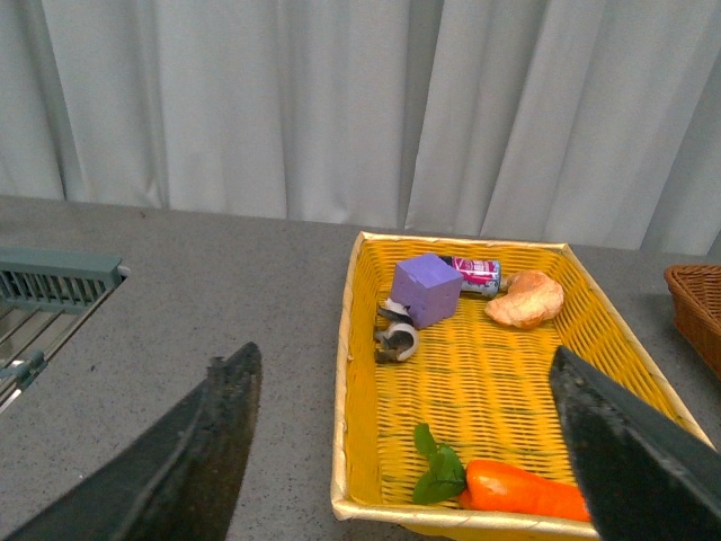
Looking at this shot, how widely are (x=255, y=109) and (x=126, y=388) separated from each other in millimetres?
422

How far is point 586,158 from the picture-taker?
2.193 feet

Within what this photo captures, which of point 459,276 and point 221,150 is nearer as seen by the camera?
point 459,276

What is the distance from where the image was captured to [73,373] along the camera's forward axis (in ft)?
1.491

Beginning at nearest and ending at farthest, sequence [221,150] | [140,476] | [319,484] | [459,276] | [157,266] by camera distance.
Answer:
[140,476]
[319,484]
[459,276]
[157,266]
[221,150]

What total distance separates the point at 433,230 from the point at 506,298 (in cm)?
24.9

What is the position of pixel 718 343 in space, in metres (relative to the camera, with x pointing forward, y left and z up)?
(0.468, -0.377, -0.069)

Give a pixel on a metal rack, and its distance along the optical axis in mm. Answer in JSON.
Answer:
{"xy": [51, 283], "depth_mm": 622}

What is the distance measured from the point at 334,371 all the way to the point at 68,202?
0.615 meters

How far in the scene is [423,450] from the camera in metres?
0.376

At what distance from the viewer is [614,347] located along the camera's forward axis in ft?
1.474

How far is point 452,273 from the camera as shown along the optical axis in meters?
0.517

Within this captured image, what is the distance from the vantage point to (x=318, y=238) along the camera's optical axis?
0.709m

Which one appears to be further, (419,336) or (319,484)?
(419,336)

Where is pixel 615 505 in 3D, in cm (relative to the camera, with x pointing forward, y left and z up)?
(7.8, -4.5, -4.0)

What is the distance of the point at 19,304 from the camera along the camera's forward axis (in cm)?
62.9

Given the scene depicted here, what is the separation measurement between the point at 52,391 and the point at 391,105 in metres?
0.537

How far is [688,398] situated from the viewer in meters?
0.466
